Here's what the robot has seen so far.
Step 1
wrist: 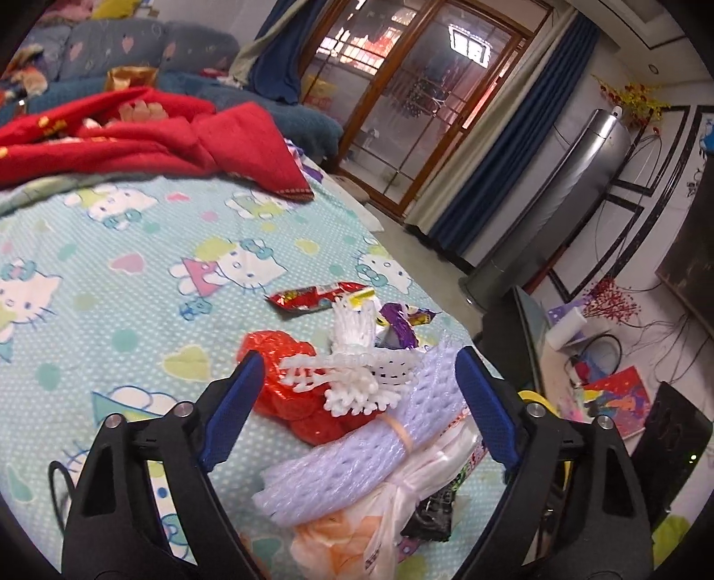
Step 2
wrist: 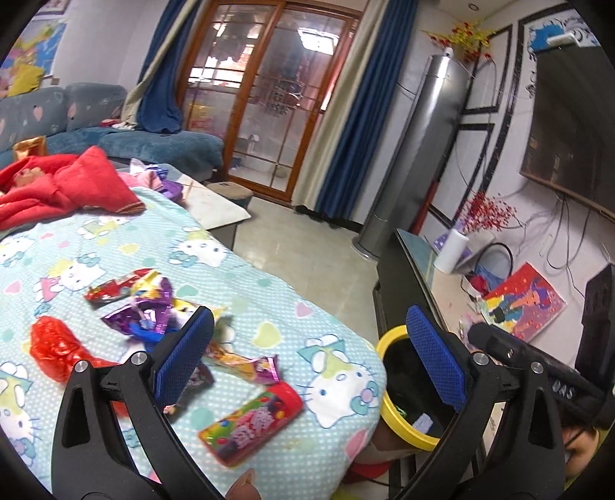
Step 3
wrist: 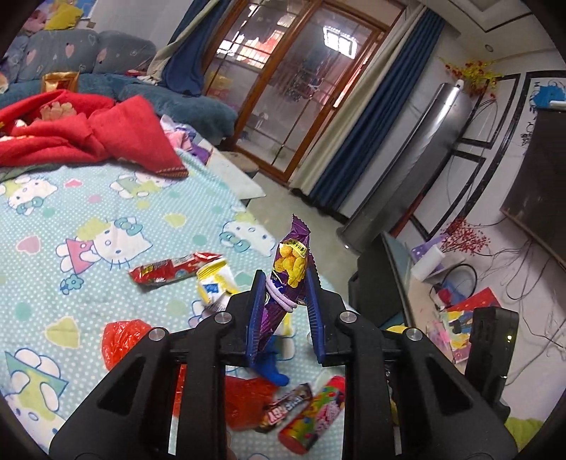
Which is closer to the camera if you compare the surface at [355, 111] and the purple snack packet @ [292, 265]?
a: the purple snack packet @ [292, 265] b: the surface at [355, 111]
a: the purple snack packet @ [292, 265]
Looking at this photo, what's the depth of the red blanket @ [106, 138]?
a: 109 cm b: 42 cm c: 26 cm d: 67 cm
c: 26 cm
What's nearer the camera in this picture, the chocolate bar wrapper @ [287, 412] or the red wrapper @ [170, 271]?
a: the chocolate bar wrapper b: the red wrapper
a: the chocolate bar wrapper
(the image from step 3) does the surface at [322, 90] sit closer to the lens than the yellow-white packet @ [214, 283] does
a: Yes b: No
b: No
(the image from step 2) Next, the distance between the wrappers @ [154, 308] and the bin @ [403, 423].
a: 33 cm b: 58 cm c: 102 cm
a: 33 cm
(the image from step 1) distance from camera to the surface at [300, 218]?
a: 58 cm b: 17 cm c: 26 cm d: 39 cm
d: 39 cm
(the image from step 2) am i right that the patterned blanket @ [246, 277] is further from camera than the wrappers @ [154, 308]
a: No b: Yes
b: Yes
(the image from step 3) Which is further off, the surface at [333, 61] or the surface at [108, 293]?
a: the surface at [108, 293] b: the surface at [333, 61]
b: the surface at [333, 61]
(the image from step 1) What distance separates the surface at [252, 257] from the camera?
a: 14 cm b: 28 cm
b: 28 cm
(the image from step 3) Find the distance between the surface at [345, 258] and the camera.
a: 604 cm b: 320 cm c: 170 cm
c: 170 cm
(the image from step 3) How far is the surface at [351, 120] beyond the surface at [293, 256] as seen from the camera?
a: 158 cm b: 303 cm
a: 158 cm
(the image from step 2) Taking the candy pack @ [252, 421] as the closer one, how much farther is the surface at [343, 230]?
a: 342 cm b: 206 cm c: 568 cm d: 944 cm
b: 206 cm
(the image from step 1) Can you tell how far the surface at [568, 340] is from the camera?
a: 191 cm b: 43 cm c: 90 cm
c: 90 cm
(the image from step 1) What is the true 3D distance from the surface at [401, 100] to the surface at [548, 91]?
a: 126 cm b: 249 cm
a: 126 cm
